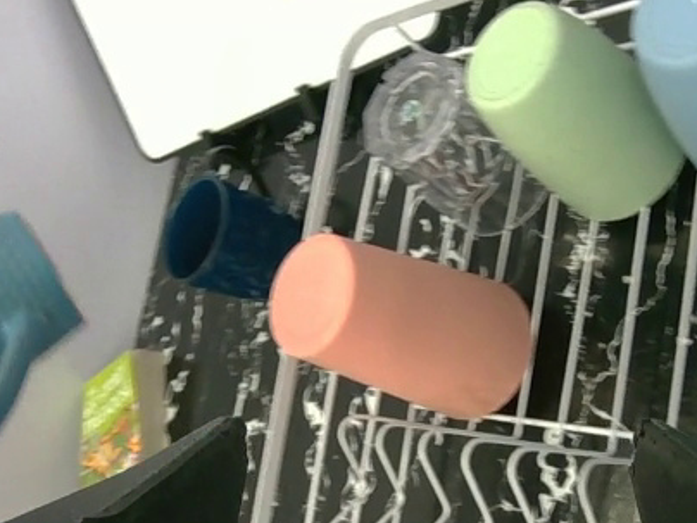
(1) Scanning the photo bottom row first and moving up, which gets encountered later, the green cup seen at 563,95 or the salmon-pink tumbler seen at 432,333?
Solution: the green cup
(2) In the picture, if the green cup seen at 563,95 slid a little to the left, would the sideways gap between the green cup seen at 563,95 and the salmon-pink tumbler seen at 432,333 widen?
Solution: no
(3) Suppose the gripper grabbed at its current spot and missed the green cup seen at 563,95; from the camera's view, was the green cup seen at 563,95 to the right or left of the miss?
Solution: right
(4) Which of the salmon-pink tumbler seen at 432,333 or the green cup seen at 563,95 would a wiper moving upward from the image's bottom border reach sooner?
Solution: the salmon-pink tumbler
